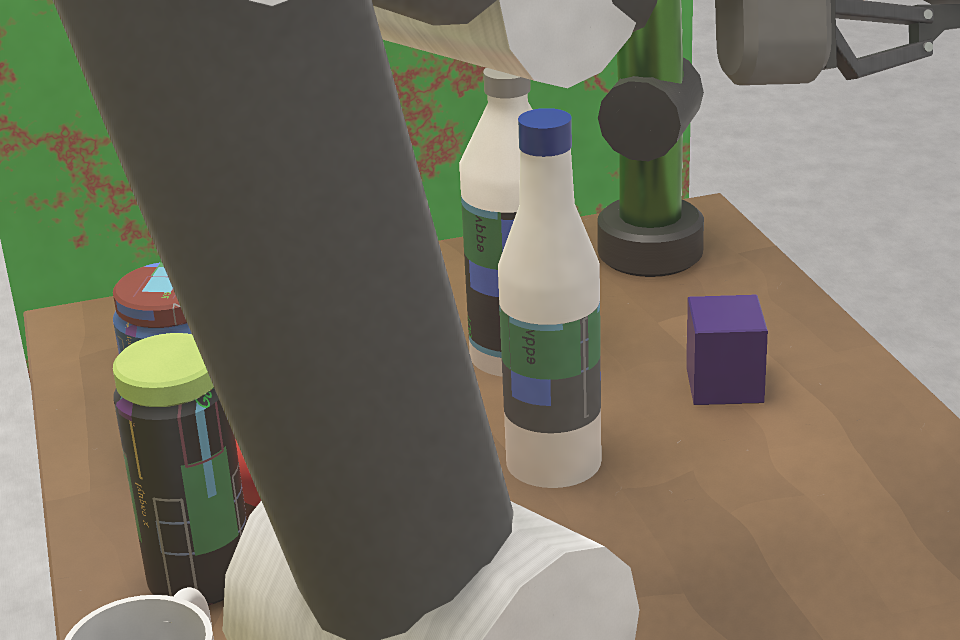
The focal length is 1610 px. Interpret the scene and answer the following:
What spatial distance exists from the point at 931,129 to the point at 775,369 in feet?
8.956

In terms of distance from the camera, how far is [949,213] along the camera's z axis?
10.754ft

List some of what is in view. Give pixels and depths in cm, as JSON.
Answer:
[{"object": "bottle", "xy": [550, 317], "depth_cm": 93.2}]

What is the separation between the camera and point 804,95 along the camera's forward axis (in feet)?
12.720

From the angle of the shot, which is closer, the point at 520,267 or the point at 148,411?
the point at 148,411

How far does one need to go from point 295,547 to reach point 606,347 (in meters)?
0.632

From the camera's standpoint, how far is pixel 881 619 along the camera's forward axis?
2.852 ft

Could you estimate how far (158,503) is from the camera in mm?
864

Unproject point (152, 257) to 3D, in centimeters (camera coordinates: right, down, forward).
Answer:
(-27.1, -5.2, 133.4)

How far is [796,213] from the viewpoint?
3.309 meters

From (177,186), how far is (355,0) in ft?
0.222

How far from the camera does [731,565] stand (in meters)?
0.916

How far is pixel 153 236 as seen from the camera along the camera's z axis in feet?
1.519

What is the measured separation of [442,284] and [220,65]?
0.113 meters

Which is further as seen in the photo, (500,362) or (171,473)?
(500,362)

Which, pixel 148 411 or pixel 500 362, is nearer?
pixel 148 411

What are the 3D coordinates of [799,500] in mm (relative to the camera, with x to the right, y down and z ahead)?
(192, 108, 968)

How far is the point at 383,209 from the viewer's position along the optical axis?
17.59 inches
